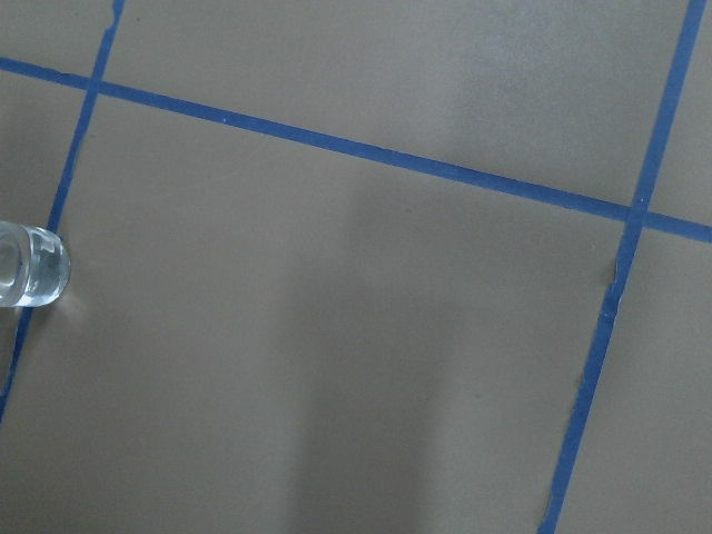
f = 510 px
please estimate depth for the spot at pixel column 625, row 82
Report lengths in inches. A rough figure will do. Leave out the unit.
13
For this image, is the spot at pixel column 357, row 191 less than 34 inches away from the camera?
yes
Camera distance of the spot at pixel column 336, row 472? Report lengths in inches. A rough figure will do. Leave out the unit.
14
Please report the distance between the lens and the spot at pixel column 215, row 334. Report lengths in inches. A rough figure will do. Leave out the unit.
15
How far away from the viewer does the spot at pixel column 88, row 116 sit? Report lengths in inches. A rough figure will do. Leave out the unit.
16
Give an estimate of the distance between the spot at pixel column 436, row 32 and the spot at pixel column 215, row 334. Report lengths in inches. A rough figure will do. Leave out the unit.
10
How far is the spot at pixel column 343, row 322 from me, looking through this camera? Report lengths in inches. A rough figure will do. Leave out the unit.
14
